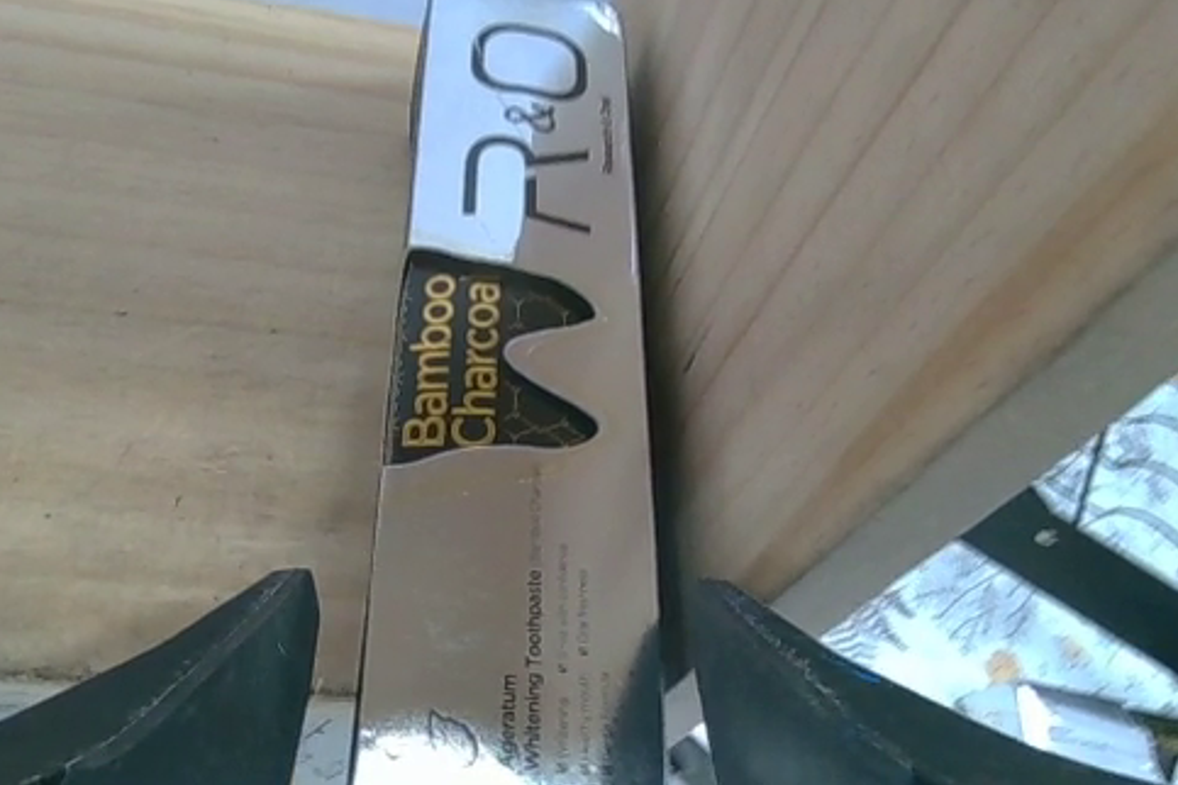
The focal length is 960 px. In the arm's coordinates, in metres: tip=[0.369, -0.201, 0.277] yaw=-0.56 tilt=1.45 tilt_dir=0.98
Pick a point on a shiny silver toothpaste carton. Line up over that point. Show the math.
Shiny silver toothpaste carton: pixel (510, 735)
Where the gripper would land: (501, 597)
Gap right in the image ≈ 0.001 m
Gap up in the image ≈ -0.022 m
Image right, in the arm's axes = (cos(yaw), sin(yaw)) = (cos(-0.56), sin(-0.56)) = (0.847, -0.531)
Image up, in the arm's axes = (-sin(yaw), cos(yaw)) = (0.531, 0.847)
Move = gap right · image right + gap up · image up = 0.001 · (0.847, -0.531) + (-0.022) · (0.531, 0.847) = (-0.011, -0.019) m
Target = tip + move = (0.369, -0.201) + (-0.011, -0.019) = (0.358, -0.220) m
Distance to move = √((-0.011)² + (-0.019)²) = 0.022 m
Lined up to begin with (within 0.02 m)? 0.022 ≥ 0.02, so no
